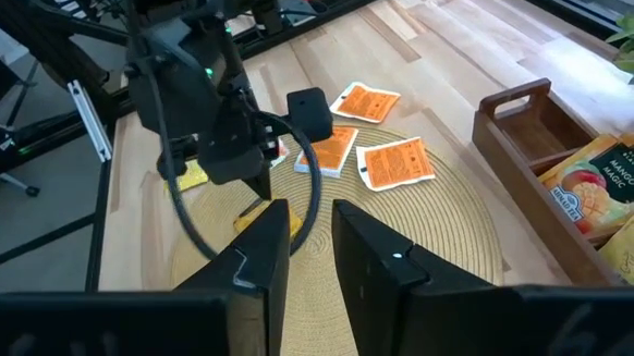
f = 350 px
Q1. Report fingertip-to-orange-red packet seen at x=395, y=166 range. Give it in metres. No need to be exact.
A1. 0.34

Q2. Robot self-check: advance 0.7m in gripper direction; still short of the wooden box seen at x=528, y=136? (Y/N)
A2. N

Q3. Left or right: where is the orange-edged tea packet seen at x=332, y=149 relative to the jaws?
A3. right

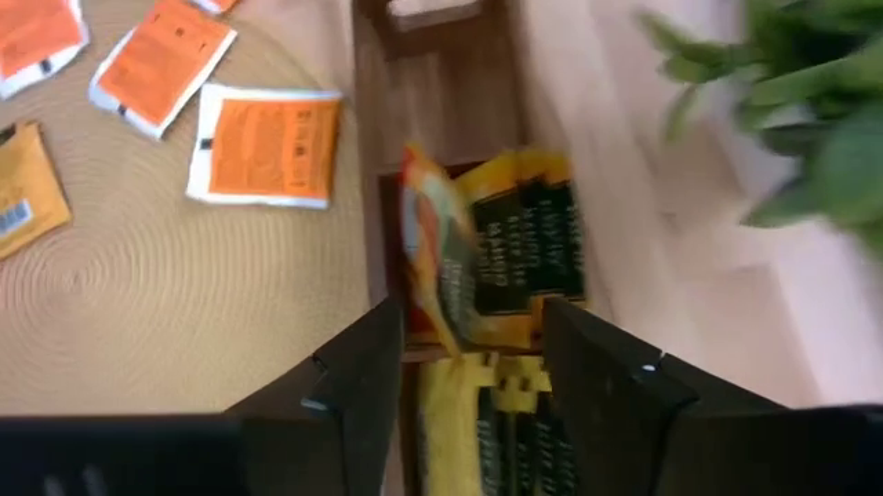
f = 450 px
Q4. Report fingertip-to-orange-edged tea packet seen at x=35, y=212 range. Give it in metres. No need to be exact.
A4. 0.29

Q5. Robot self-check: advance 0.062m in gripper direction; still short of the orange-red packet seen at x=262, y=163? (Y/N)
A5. Y

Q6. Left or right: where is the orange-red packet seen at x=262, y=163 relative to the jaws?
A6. left

